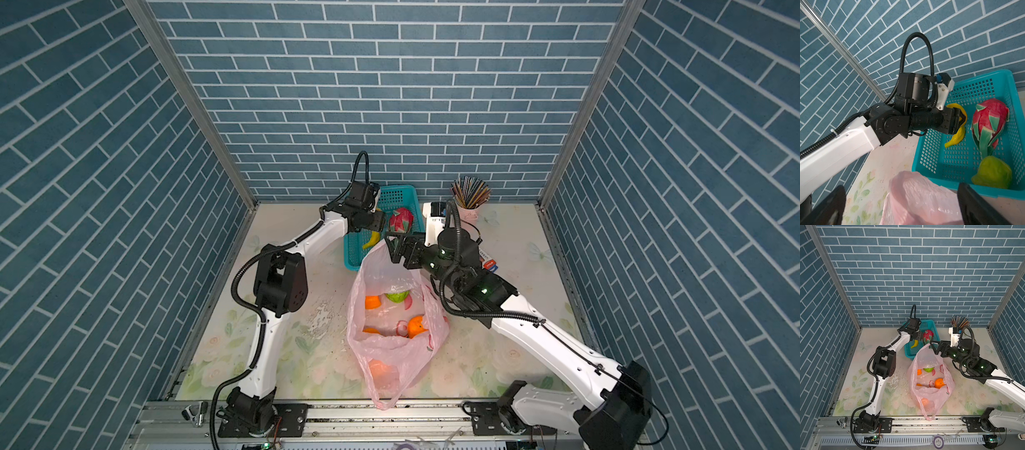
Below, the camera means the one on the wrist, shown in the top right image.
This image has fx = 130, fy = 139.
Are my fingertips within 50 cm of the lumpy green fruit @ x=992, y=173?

Yes.

